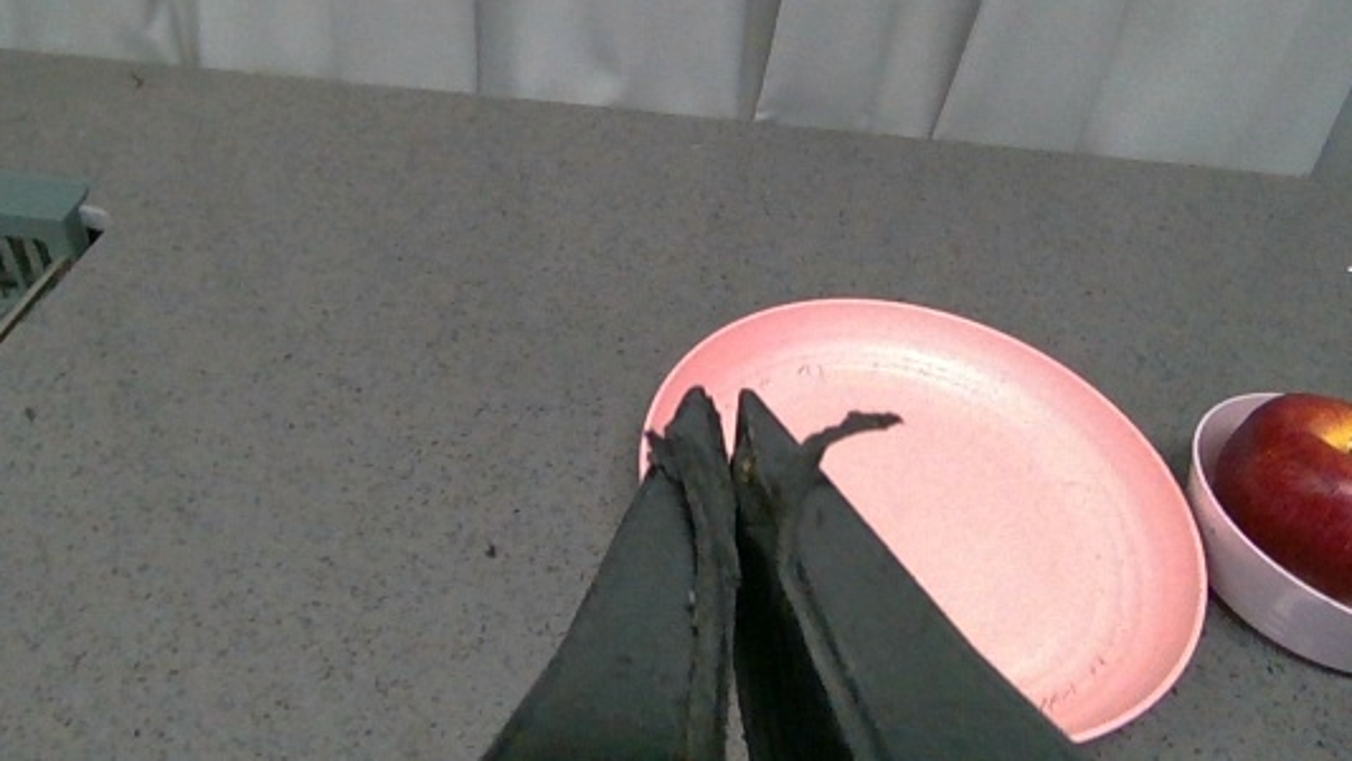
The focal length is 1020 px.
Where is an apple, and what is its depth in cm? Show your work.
Location: (1320, 475)
Edges: (1319, 394), (1319, 587)
Span in the image = 587 - 394 = 193 px
Real span ~ 7.6 cm
Depth = focal length * real span / span in the image = 1020 * 7.6 / 193 = 40.2 cm
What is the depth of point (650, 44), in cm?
71.0
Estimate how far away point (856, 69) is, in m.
0.702
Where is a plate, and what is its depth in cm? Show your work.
Location: (1015, 493)
Edges: (744, 318), (1194, 643)
Span in the image = sqrt((1194 - 744)**2 + (643 - 318)**2) = 555 px
Real span ~ 22.1 cm
Depth = focal length * real span / span in the image = 1020 * 22.1 / 555 = 40.6 cm
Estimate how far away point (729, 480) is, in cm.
8.5
